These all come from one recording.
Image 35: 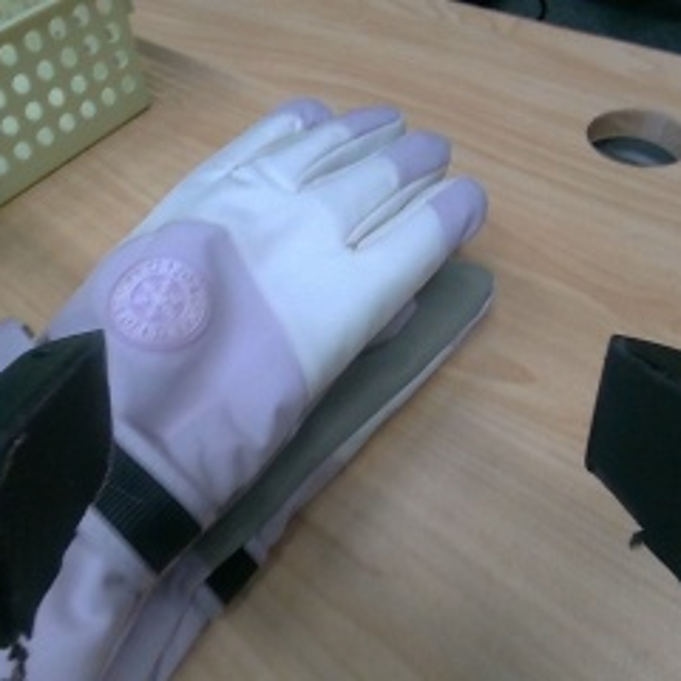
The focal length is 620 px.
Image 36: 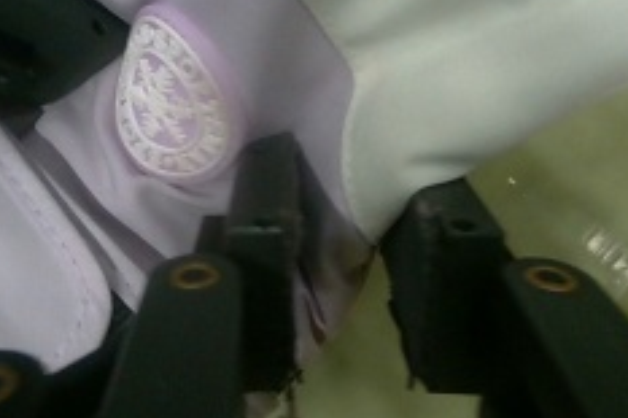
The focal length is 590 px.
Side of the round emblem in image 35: left.
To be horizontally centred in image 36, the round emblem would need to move right.
